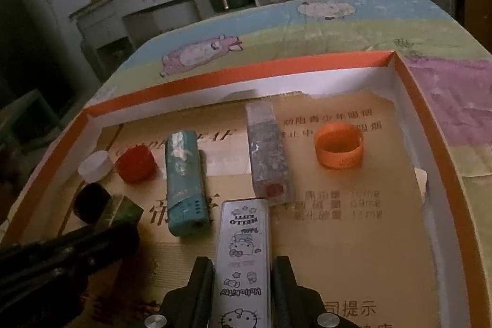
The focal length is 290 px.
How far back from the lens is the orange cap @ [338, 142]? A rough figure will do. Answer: The distance between the lens and the orange cap @ [338, 142] is 17 centimetres.
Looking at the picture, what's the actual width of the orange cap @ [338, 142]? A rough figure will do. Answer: A grasp on the orange cap @ [338, 142] requires a jaw opening of about 3 centimetres.
